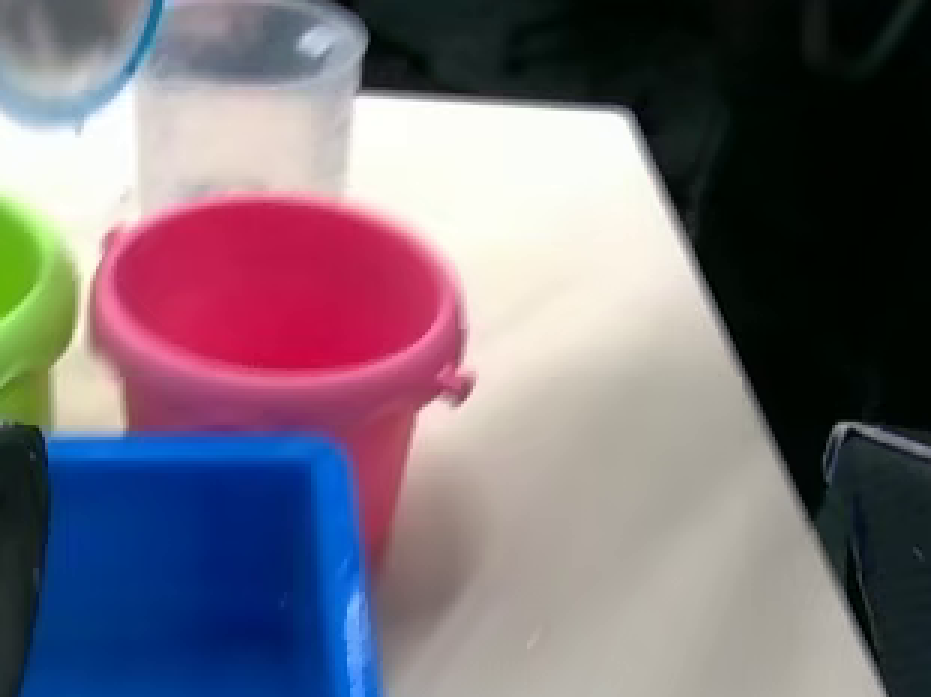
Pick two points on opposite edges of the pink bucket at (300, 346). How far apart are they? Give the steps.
True span ≈ 10.6 cm
Opposite edges: (110, 248), (421, 409)
Span in the image = √((421 − 110)² + (409 − 248)²) = 350 px
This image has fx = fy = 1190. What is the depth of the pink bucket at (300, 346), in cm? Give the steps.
Depth = focal length × true span ÷ span in the image = 1190 × 10.6 ÷ 350 = 36.0 cm
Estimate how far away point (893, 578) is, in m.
0.091
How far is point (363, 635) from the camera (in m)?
0.263
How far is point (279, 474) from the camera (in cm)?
31.6
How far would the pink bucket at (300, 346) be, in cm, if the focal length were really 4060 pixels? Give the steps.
Depth = focal length × true span ÷ span in the image = 4060 × 10.6 ÷ 350 = 123.0 cm
